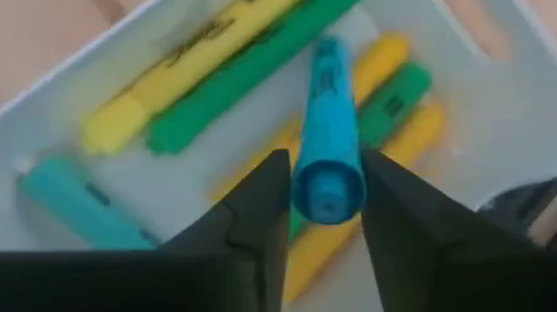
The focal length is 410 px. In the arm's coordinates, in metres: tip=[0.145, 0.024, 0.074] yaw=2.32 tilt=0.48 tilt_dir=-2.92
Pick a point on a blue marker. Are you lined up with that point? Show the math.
Blue marker: at (326, 140)
Where the gripper would land: (326, 166)
Error right in the picture ≈ -0.004 m
Error up in the picture ≈ 0.008 m
Picture right, in the arm's axes = (cos(yaw), sin(yaw)) = (cos(2.32), sin(2.32)) = (-0.681, 0.732)
Picture up, in the arm's axes = (-sin(yaw), cos(yaw)) = (-0.732, -0.681)
Move = error right · picture right + error up · picture up = -0.004 · (-0.681, 0.732) + 0.008 · (-0.732, -0.681) = (-0.003, -0.008) m
New position = tip + move = (0.145, 0.024) + (-0.003, -0.008) = (0.142, 0.016) m
Length of the move = √((-0.003)² + (-0.008)²) = 0.009 m
Lined up (within 0.02 m)? 0.009 < 0.02, so yes
